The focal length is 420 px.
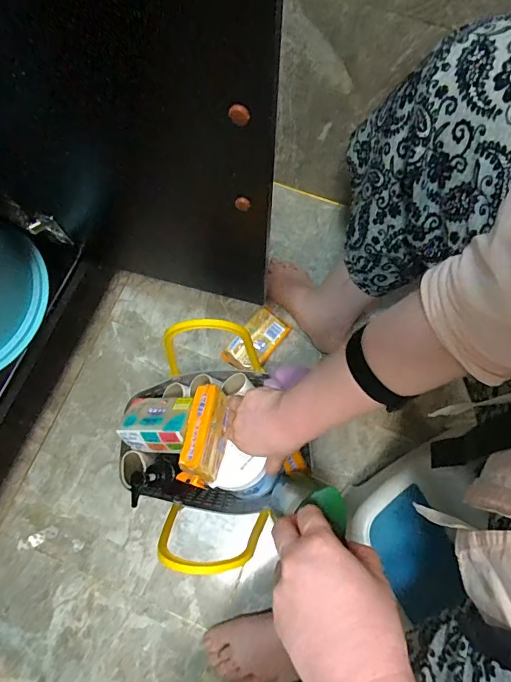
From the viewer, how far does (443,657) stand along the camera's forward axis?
36.4 cm

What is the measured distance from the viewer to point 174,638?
660 millimetres

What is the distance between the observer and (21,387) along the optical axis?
73.6 centimetres

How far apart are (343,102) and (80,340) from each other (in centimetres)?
60.4

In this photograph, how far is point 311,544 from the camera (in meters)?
0.288

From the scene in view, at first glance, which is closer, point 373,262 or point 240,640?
point 373,262

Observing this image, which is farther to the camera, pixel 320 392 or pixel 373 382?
pixel 320 392

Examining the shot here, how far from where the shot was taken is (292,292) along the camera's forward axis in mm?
745

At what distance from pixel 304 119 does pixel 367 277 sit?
29.8 centimetres

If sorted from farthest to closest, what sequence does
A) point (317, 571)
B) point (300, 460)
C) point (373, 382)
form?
point (300, 460), point (373, 382), point (317, 571)

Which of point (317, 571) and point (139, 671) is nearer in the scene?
point (317, 571)

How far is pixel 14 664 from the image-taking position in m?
0.647

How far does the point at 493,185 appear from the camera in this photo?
395mm

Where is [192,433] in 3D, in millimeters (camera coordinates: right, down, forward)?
(-78, 114, 524)

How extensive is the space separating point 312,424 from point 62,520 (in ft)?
1.698

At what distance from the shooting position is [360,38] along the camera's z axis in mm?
552

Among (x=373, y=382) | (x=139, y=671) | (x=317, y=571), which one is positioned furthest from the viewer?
(x=139, y=671)

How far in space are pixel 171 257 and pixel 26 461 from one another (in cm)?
45.7

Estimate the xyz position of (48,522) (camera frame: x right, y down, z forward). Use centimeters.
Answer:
(-34.3, 30.2, 70.4)

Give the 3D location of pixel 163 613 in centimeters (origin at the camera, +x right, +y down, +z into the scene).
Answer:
(-14.5, 43.0, 67.0)

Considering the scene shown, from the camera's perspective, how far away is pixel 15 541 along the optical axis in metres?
0.695

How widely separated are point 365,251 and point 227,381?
0.854 ft

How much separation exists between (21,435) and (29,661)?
0.343 meters
